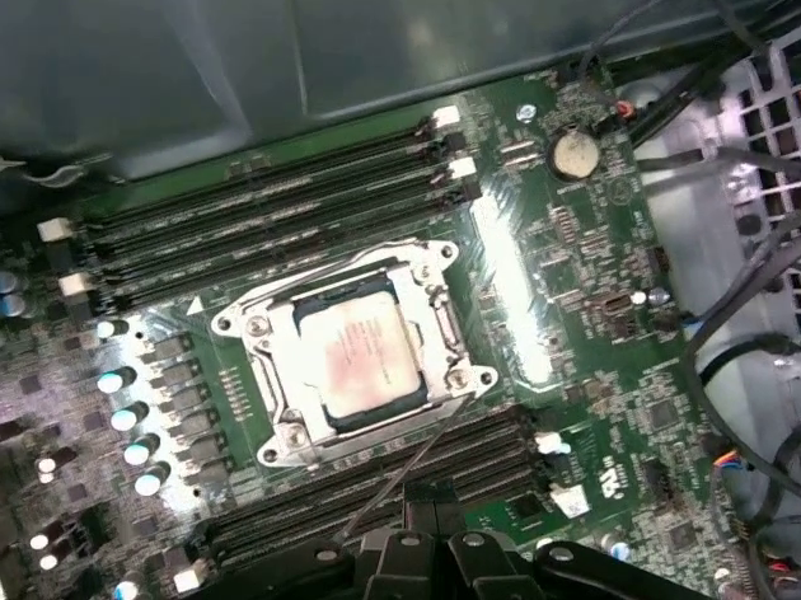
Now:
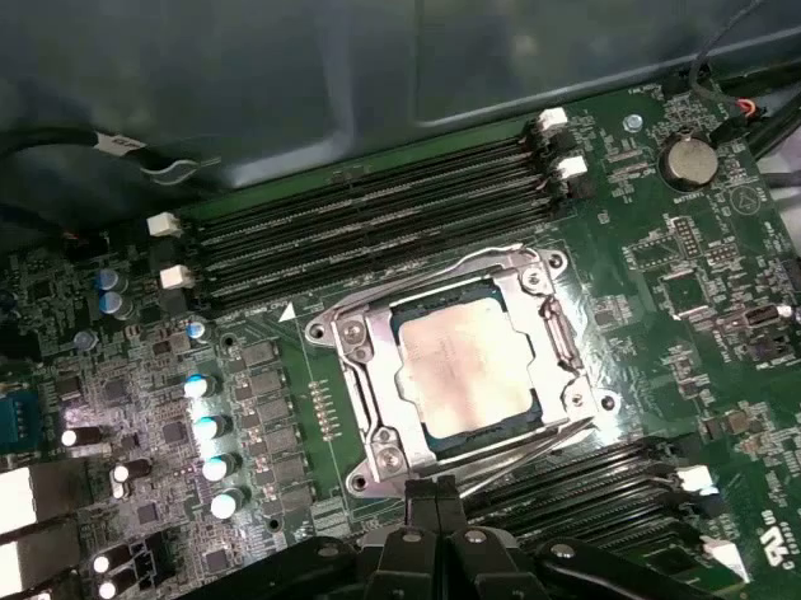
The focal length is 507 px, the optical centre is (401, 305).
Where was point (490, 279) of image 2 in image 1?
[385, 272]
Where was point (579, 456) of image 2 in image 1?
[460, 423]
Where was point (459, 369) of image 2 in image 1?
[356, 356]
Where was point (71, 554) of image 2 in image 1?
[10, 534]
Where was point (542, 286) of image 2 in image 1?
[432, 278]
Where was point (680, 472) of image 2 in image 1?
[538, 438]
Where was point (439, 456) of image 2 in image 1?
[339, 431]
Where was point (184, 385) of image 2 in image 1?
[99, 380]
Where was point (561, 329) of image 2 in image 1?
[448, 317]
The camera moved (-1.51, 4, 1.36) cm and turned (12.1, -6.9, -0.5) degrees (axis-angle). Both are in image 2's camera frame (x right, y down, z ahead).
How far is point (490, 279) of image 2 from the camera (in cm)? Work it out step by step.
In image 1: (385, 272)
Lens distortion: small
Corrected for the turn = (385, 272) rotated by (-12.1, 6.9, 0.5) degrees = (446, 380)
Disparity in y = 380 - 279 = 101 px
Pixels from centre = 380 - 305 = 75 px
Depth = (focal length * move down - pixels from centre * move ahead) / disparity = (507 * 4 - 75 * 1.36) / 101 = (2028 - 102) / 101 = 1926 / 101 = 19.1 cm
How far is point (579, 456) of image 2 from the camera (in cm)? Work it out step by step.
In image 1: (460, 423)
Lens distortion: small
Corrected for the turn = (460, 423) rotated by (-12.1, 6.9, 0.5) degrees = (529, 549)
Disparity in y = 549 - 456 = 93 px
Pixels from centre = 549 - 305 = 244 px
Depth = (focal length * move down - pixels from centre * move ahead) / disparity = (507 * 4 - 244 * 1.36) / 93 = (2028 - 331.84) / 93 = 1696.16 / 93 = 18.2 cm
